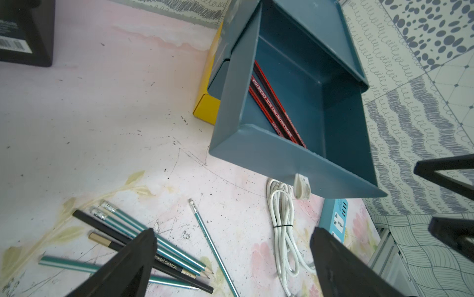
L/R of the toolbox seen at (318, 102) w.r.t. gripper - Right.
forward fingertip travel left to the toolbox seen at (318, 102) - 8.8 inches.
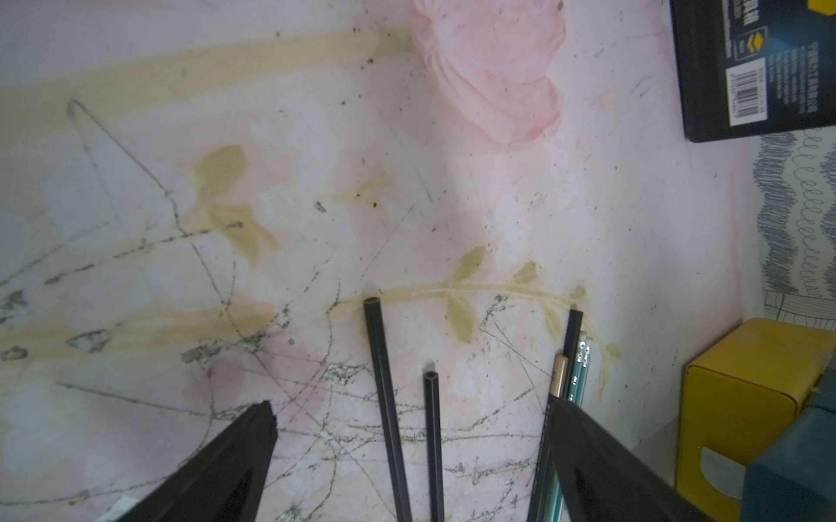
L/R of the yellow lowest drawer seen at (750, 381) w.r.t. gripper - Right.
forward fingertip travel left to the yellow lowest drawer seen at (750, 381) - 5.0 inches.
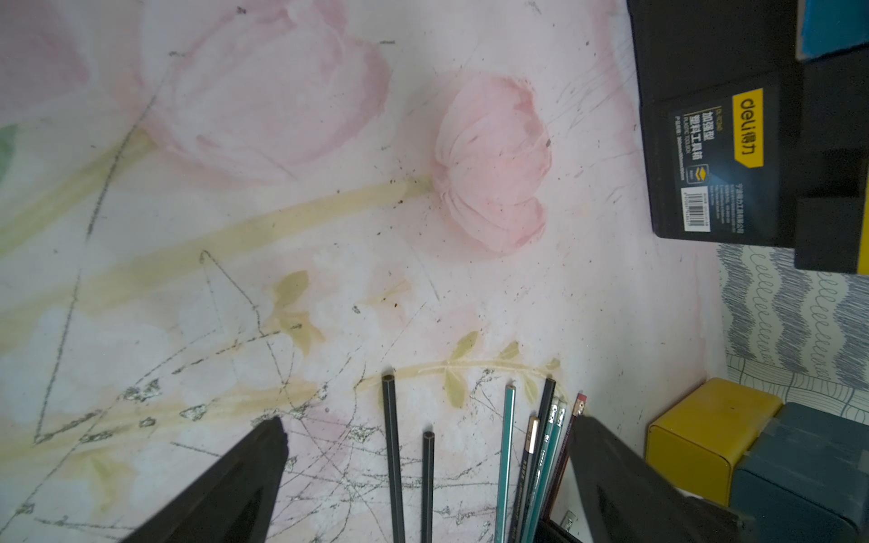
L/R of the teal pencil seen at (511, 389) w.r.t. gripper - Right.
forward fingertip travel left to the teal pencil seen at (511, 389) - 4.0 inches.
